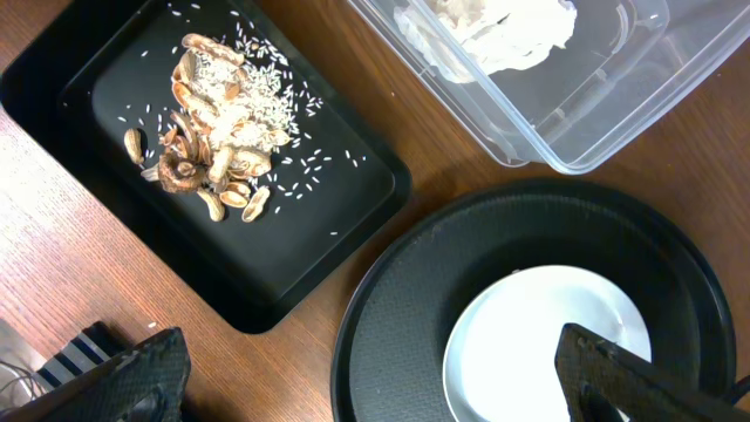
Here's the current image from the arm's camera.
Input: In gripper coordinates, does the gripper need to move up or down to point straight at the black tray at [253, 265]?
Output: down
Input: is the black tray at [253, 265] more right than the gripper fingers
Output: no
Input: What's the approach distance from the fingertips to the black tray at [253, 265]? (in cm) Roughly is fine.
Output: 21 centimetres
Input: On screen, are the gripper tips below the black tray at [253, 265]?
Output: yes
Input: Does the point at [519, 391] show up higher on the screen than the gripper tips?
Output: no
